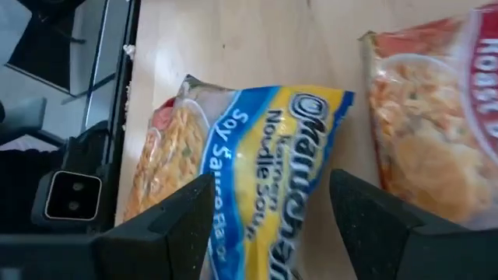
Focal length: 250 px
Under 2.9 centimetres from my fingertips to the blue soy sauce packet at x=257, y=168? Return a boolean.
true
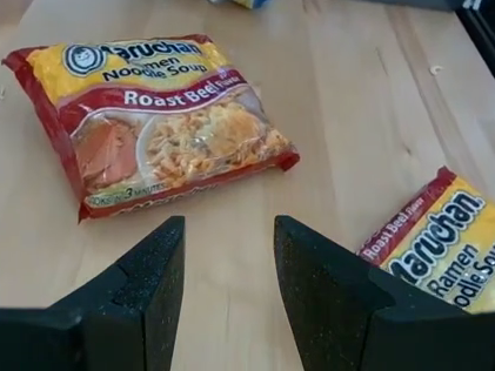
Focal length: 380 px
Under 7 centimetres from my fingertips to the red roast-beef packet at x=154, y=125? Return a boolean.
false
